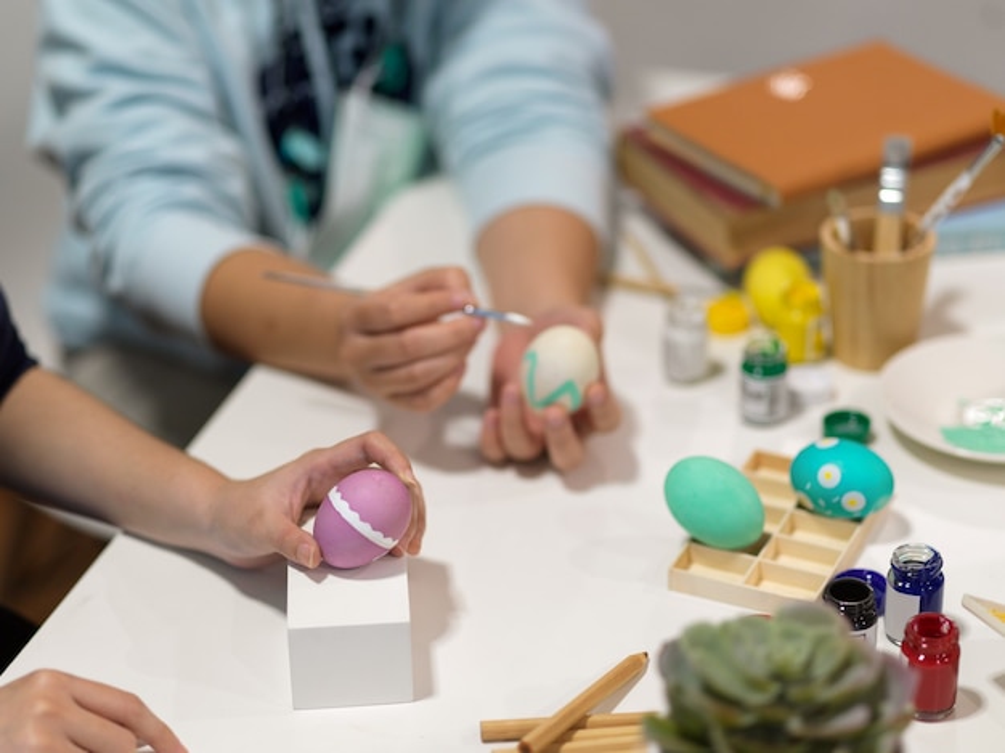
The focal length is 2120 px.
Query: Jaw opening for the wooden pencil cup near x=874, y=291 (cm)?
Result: 6.1 centimeters
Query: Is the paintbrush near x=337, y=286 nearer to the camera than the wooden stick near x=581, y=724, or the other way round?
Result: The wooden stick
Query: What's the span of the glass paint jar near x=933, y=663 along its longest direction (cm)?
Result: 5.1 centimeters
